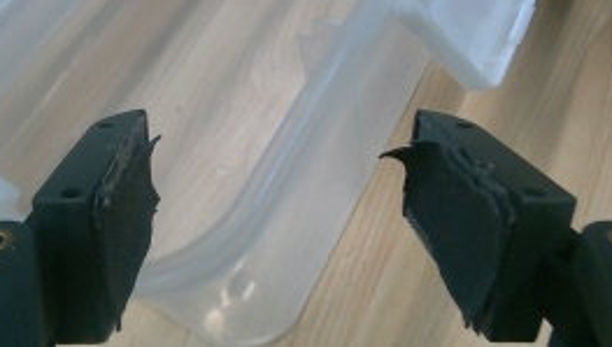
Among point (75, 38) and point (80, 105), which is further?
point (75, 38)

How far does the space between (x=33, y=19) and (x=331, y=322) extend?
0.307m

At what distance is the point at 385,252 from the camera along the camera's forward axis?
22.2 centimetres

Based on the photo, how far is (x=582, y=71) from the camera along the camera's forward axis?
0.252m

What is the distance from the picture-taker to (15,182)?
27.4 cm

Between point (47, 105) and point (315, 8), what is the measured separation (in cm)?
17.7

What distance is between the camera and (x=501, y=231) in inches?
3.18

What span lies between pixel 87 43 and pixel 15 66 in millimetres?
55

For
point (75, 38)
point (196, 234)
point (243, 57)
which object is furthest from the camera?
point (75, 38)

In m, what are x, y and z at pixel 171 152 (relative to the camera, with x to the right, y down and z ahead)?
(-0.073, -0.011, 0.266)

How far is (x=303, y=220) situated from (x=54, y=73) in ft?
0.665

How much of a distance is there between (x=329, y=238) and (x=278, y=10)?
155 mm

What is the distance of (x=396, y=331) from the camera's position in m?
0.205

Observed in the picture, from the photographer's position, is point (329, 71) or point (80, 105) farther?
point (80, 105)

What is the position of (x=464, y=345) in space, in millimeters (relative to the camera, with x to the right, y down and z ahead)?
(58, 65, 200)

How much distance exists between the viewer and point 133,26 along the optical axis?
0.325 meters

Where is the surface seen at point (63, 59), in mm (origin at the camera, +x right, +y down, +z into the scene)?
(-163, -77, 321)

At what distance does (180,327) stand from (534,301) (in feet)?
0.552

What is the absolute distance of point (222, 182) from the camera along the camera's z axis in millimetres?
252

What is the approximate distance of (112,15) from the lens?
1.101 feet

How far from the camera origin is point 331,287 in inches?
8.59

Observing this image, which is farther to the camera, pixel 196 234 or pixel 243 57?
pixel 243 57

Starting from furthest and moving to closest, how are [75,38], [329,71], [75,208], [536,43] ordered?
[75,38] → [536,43] → [329,71] → [75,208]
